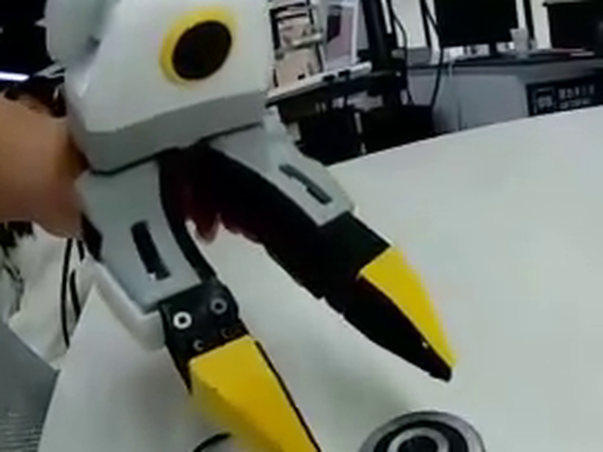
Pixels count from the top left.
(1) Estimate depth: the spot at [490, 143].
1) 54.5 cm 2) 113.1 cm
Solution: 1)
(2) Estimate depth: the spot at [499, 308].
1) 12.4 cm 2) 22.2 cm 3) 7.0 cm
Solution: 2)
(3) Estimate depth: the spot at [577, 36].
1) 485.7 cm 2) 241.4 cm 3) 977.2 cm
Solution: 2)
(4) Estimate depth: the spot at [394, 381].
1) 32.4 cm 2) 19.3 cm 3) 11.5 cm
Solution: 2)
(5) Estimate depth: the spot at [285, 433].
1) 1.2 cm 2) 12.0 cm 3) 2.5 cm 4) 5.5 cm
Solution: 2)
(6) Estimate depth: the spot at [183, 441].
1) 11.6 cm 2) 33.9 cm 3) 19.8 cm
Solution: 3)
